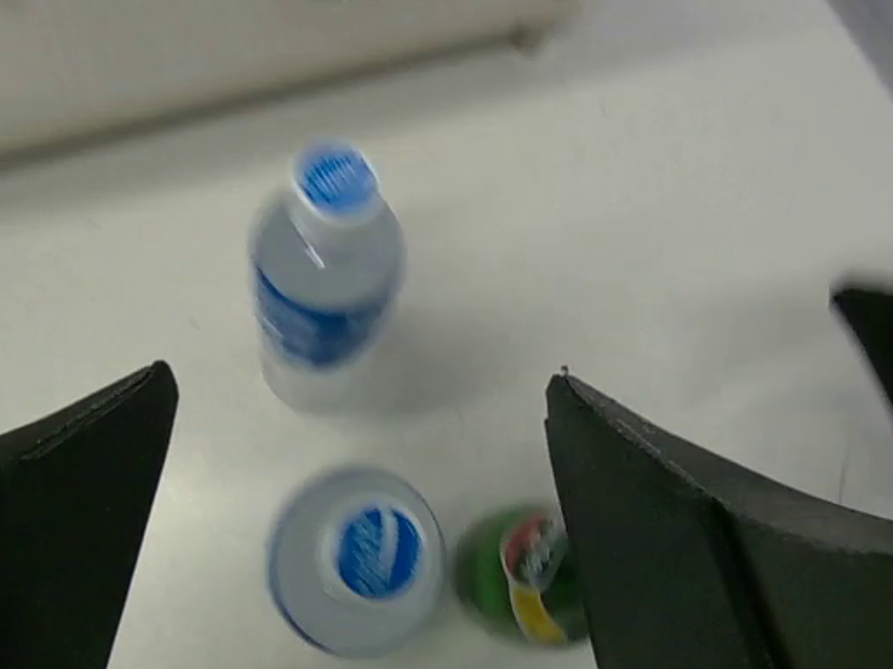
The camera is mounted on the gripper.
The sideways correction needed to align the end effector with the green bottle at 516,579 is sixty-one millimetres to the right.
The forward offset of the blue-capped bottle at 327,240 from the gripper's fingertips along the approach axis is eighty-six millimetres.
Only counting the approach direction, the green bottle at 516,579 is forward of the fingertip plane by twelve millimetres.
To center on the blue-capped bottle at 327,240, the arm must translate left.
